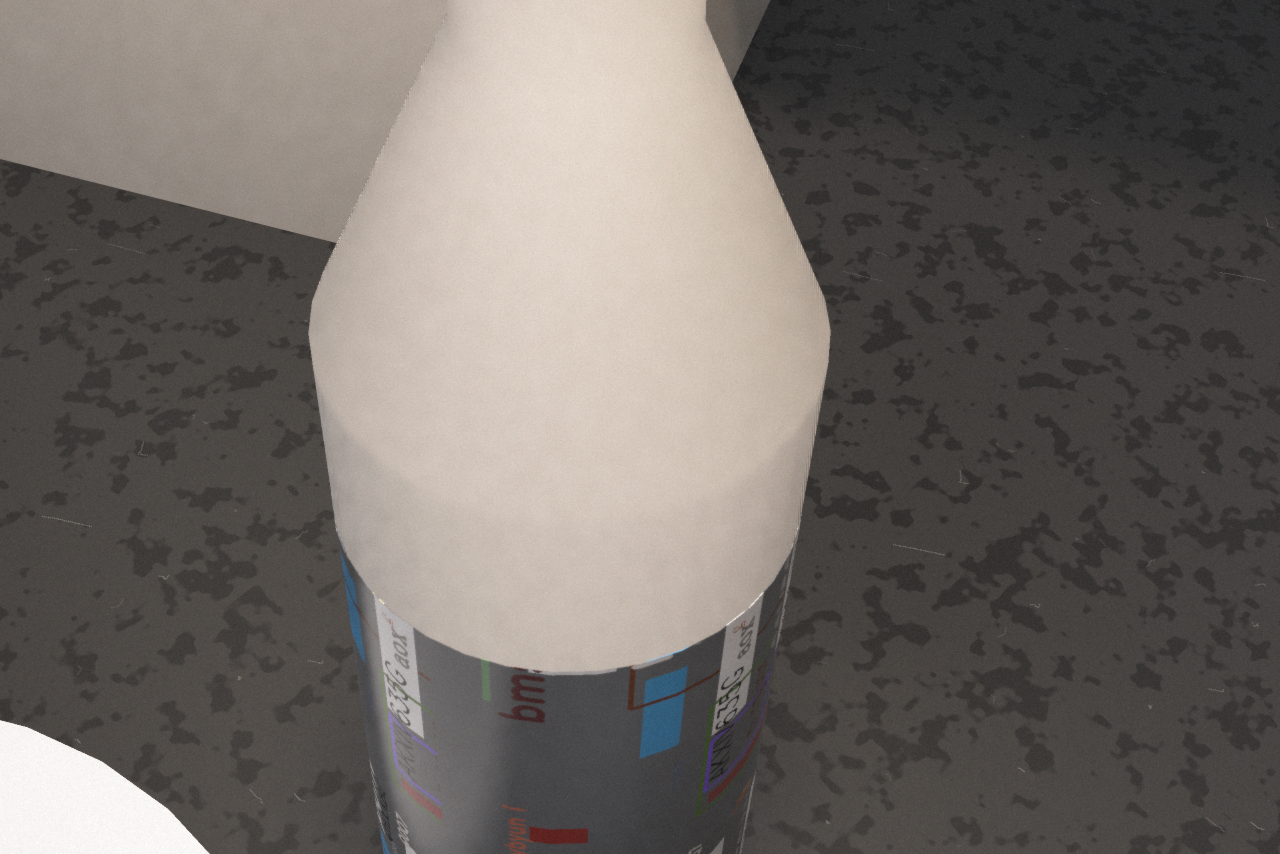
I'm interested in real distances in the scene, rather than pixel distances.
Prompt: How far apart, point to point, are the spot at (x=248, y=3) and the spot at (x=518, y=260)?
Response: 29.6 centimeters

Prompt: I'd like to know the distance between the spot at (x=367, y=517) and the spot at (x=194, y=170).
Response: 31.5 centimeters

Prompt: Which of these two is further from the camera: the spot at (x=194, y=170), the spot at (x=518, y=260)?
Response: the spot at (x=194, y=170)

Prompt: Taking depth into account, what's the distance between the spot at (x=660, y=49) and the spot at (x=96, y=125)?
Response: 37.2 centimeters

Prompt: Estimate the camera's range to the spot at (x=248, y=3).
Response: 47.3 centimeters

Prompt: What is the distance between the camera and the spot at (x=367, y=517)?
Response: 24.4 centimeters

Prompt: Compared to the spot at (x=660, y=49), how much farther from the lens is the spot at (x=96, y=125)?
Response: 32.7 centimeters

